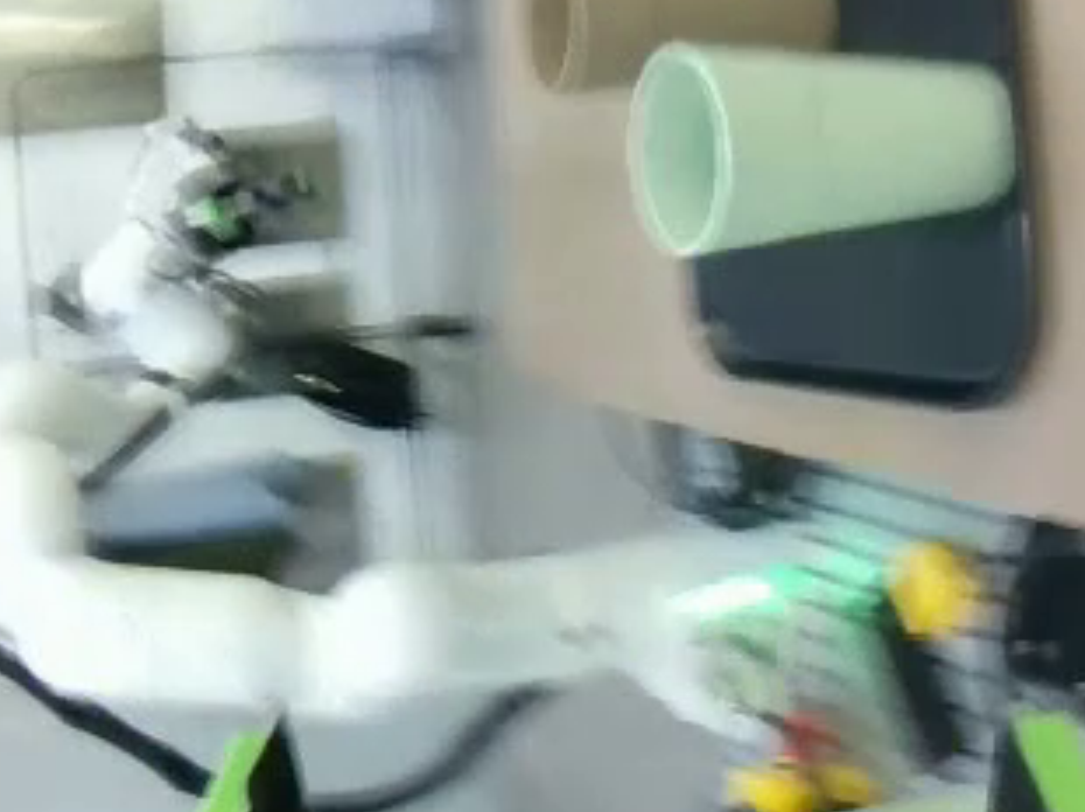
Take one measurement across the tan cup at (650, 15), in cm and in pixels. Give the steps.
True span ≈ 16.8 cm
Opposite edges: (526, 15), (834, 15)
Apparent span = 834 - 526 = 308 px
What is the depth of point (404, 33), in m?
4.27
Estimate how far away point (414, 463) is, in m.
4.26
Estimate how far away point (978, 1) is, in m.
0.57
